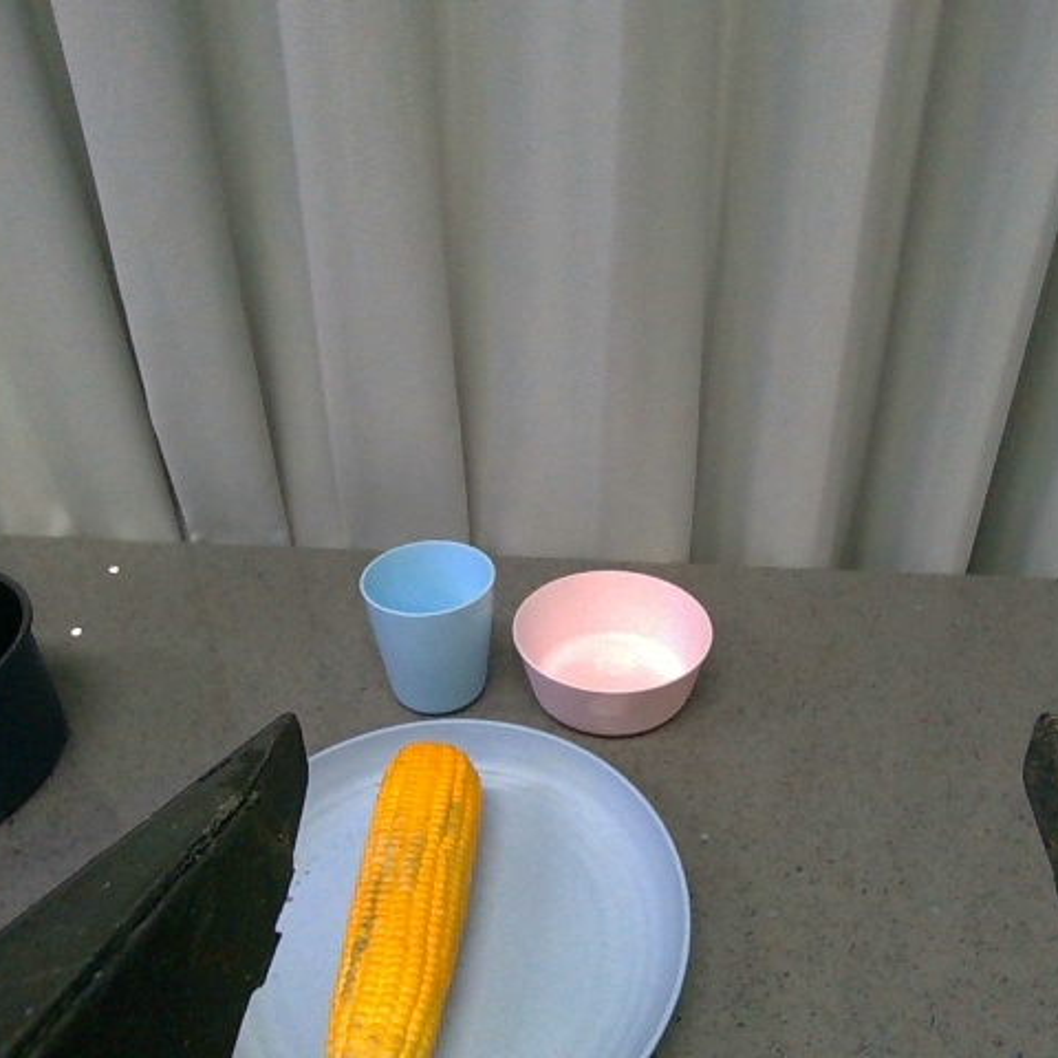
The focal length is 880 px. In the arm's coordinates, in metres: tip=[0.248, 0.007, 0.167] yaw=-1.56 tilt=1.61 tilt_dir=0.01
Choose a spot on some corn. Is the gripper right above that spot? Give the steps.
Corn: at (404, 891)
Spot straight below the gripper: below the picture
Error right in the picture ~ -0.083 m
Error up in the picture ~ 0.177 m
Picture right, in the arm's axes = (cos(yaw), sin(yaw)) = (cos(-1.56), sin(-1.56)) = (0.011, -1.000)
Picture up, in the arm's axes = (-sin(yaw), cos(yaw)) = (1.000, 0.011)
Move = error right * picture right + error up * picture up = -0.083 * (0.011, -1.000) + 0.177 * (1.000, 0.011) = (0.176, 0.085) m
Goal = tip + move = (0.248, 0.007) + (0.176, 0.085) = (0.424, 0.092) m
Length of the move = sqrt(0.176**2 + 0.085**2) = 0.195 m
Lined up (within 0.02 m)? 0.195 >= 0.02, so no
